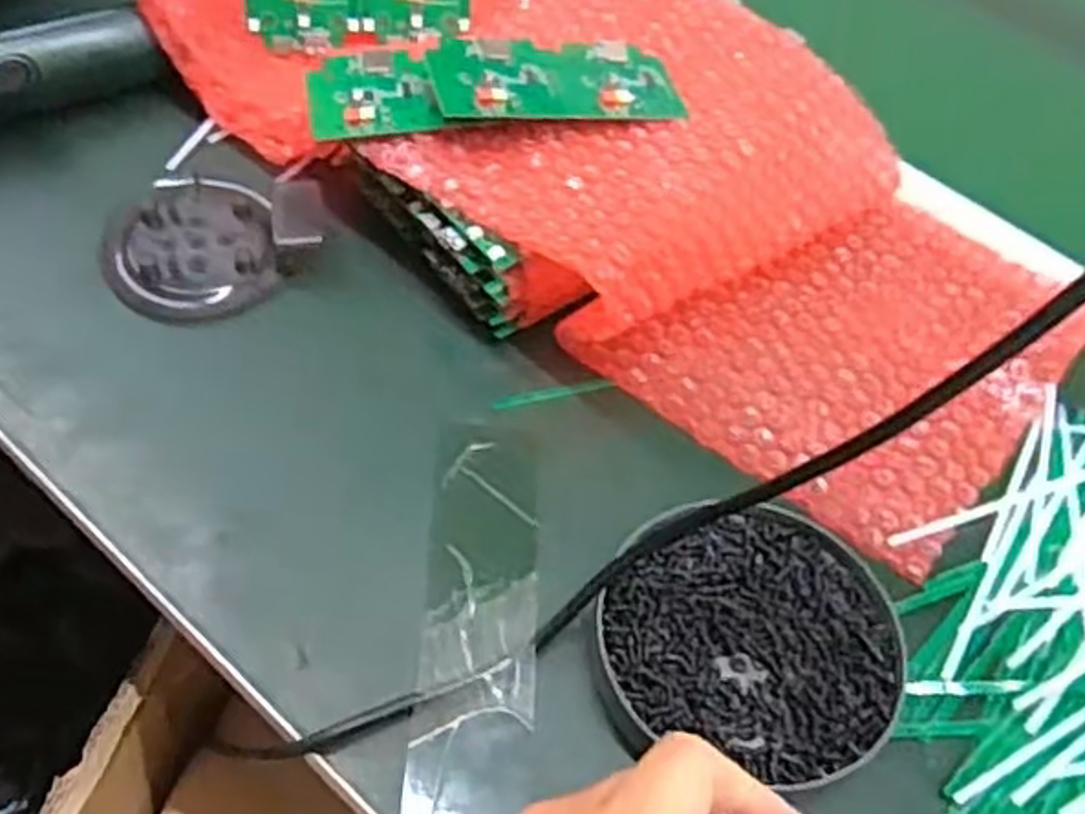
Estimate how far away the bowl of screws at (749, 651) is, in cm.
40.3
